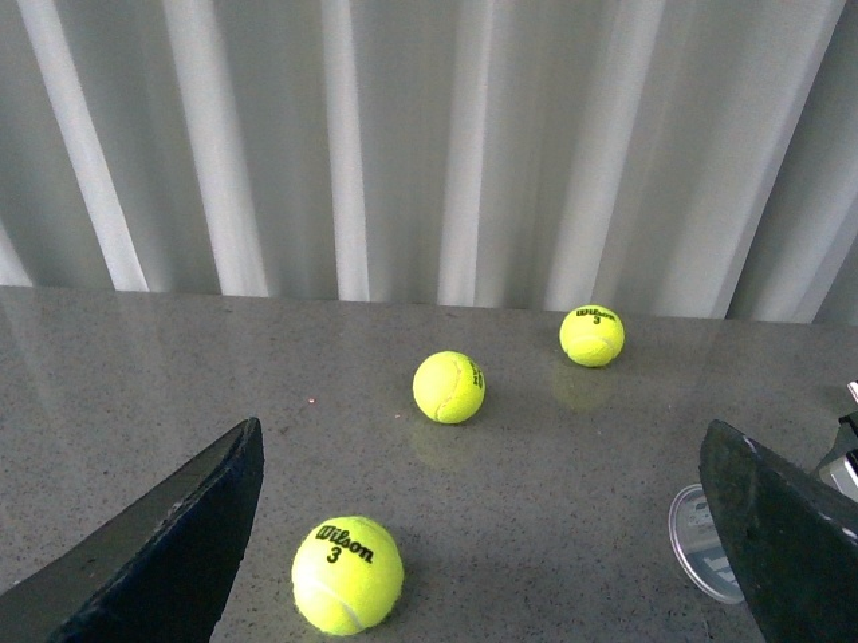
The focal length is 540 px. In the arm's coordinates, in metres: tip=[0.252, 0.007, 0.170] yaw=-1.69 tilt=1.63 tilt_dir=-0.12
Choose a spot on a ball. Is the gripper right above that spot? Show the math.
Ball: at (346, 575)
Where the gripper would land: below the picture
Offset right in the picture ~ -0.049 m
Offset up in the picture ~ 0.131 m
Picture right, in the arm's axes = (cos(yaw), sin(yaw)) = (cos(-1.69), sin(-1.69)) = (-0.119, -0.993)
Picture up, in the arm's axes = (-sin(yaw), cos(yaw)) = (0.993, -0.119)
Move = offset right * picture right + offset up * picture up = -0.049 * (-0.119, -0.993) + 0.131 * (0.993, -0.119) = (0.136, 0.033) m
Goal = tip + move = (0.252, 0.007) + (0.136, 0.033) = (0.388, 0.040) m
Distance to move = sqrt(0.136**2 + 0.033**2) = 0.140 m
Lined up (within 0.02 m)? 0.140 >= 0.02, so no
